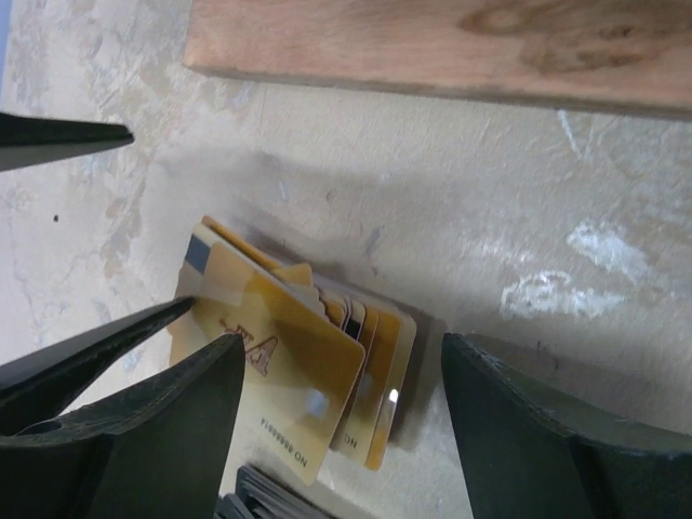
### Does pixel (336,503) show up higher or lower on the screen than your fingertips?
Lower.

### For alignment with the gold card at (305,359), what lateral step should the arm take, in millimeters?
12 mm to the left.

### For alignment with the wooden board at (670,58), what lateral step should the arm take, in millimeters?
77 mm to the right.

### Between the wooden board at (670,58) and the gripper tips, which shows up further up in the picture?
The wooden board at (670,58).

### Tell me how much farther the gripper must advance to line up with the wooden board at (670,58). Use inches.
1.0 in.

